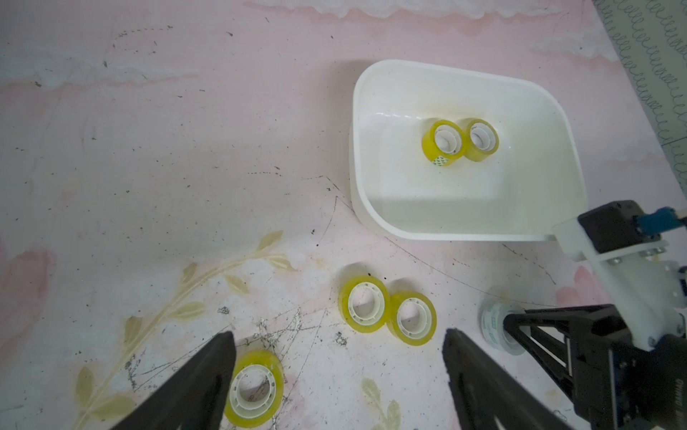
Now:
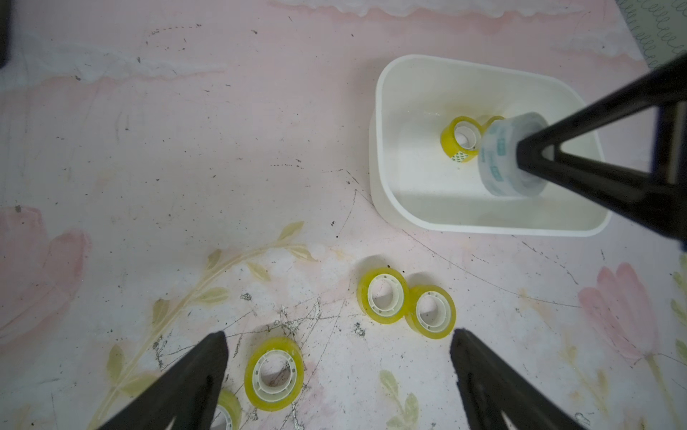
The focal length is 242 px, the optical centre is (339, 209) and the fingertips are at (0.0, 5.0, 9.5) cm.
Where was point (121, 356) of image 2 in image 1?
[91, 378]
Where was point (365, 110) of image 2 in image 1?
[345, 114]
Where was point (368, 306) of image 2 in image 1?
[349, 315]
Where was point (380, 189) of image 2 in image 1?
[358, 198]
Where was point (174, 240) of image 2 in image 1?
[147, 254]
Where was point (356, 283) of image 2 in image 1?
[337, 292]
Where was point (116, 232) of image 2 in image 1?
[83, 248]
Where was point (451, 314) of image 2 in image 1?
[432, 320]
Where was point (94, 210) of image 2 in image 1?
[59, 225]
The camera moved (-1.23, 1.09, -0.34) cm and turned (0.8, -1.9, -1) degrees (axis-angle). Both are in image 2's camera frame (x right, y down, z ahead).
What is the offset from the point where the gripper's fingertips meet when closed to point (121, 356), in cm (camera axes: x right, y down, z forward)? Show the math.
Match in image 1: (91, 378)
Lens distortion: small
With the camera's turn undone = (91, 378) rotated by (-0.8, 1.9, 1) degrees = (102, 373)
Parallax in x = 102 - 121 = -19 px
Pixels from centre = 102 - 339 = -237 px
Depth = (focal length * move right - pixels from centre * move ahead) / parallax = (242 * (-1.23) - (-237) * (-0.34)) / (-19) = (-297.66 - 80.58) / (-19) = -378.24 / (-19) = 19.9 cm
Right of the camera ~ -18.0 cm
Down from the camera ~ 11.4 cm
Offset = (right, down, depth) - fingertips = (-18.0, 11.4, 19.9) - (0.0, 5.0, 9.5) = (-18.0, 6.4, 10.4) cm
Between the fingers? no
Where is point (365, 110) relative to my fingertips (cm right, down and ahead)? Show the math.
Match in image 1: (345, 114)
Lens distortion: small
With the camera's turn undone = (345, 114) rotated by (-0.8, 1.9, 1) degrees = (355, 118)
Parallax in x = 355 - 365 = -10 px
Pixels from centre = 355 - 339 = 16 px
Depth = (focal length * move right - pixels from centre * move ahead) / parallax = (242 * (-1.23) - 16 * (-0.34)) / (-10) = (-297.66 - (-5.44)) / (-10) = -292.22 / (-10) = 29.2 cm
Right of the camera ~ 3.1 cm
Down from the camera ~ -11.2 cm
Offset = (right, down, depth) - fingertips = (3.1, -11.2, 29.2) - (0.0, 5.0, 9.5) = (3.1, -16.2, 19.7) cm
Between the fingers? no
